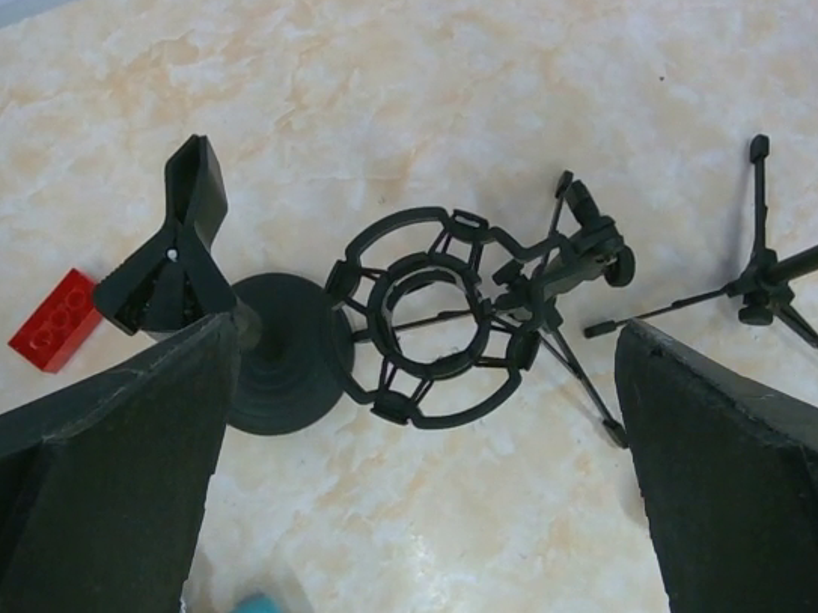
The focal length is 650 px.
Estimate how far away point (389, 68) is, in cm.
51.5
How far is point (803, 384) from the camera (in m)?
0.46
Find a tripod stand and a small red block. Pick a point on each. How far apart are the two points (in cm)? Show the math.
Tripod stand: at (763, 285), depth: about 43.5 cm
Small red block: at (65, 318), depth: about 43.2 cm
Offset in the image plane: about 46.8 cm
Depth offset = 43.5 - 43.2 = 0.3 cm
Distance = sqrt(offset in the image plane^2 + depth offset^2) = sqrt(46.8^2 + 0.3^2) = 46.8 cm
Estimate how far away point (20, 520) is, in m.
0.07
